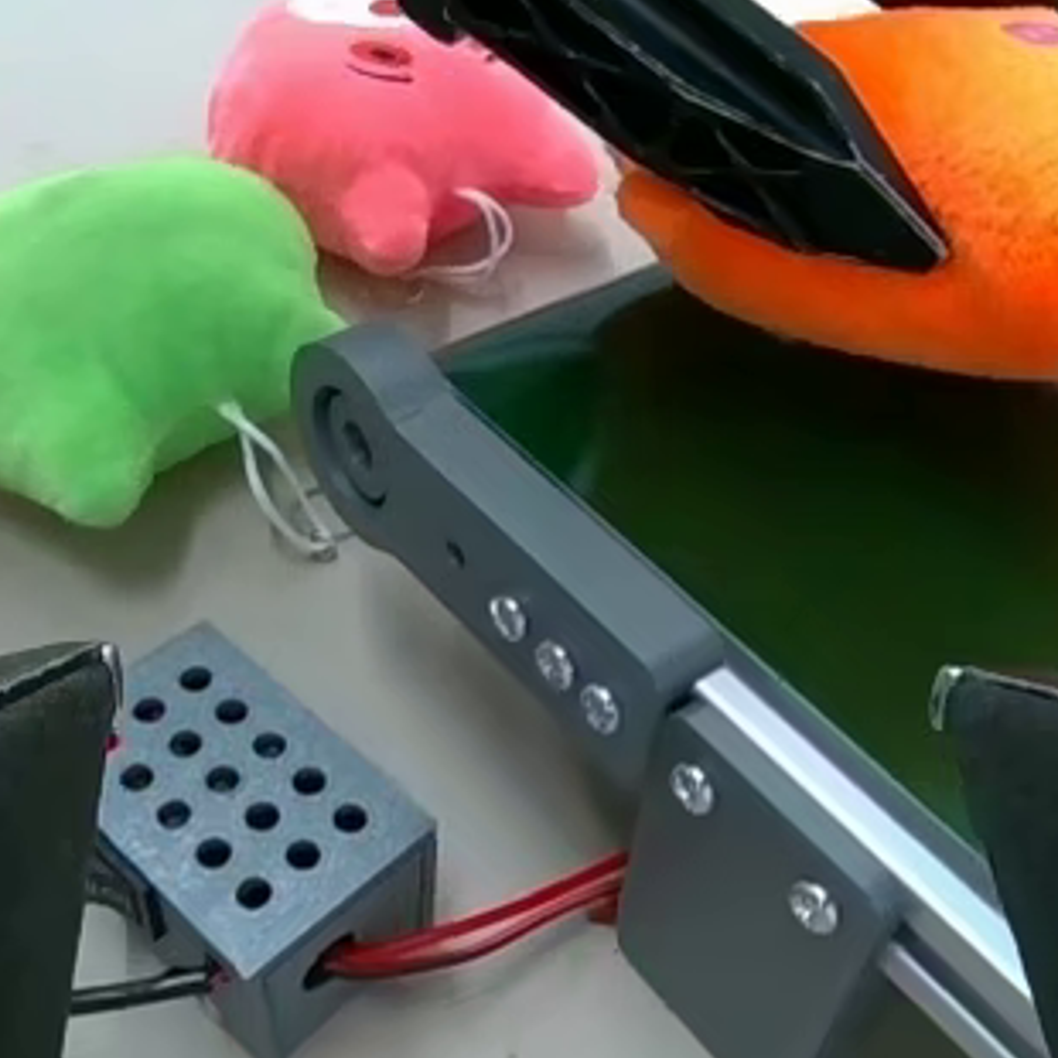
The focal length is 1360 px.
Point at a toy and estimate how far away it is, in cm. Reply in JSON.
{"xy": [397, 134], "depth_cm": 32.8}
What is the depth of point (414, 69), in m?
0.332
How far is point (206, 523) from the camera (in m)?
0.292
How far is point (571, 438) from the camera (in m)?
0.219
